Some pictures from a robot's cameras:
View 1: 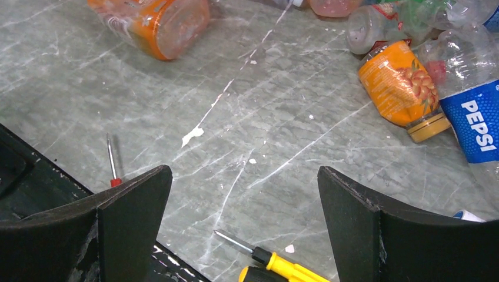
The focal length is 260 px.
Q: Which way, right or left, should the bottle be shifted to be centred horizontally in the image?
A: right
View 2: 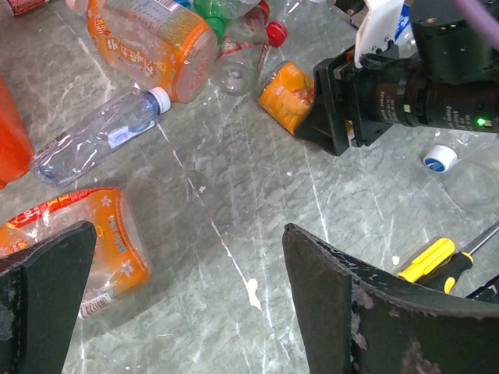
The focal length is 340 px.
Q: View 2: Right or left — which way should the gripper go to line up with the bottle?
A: left
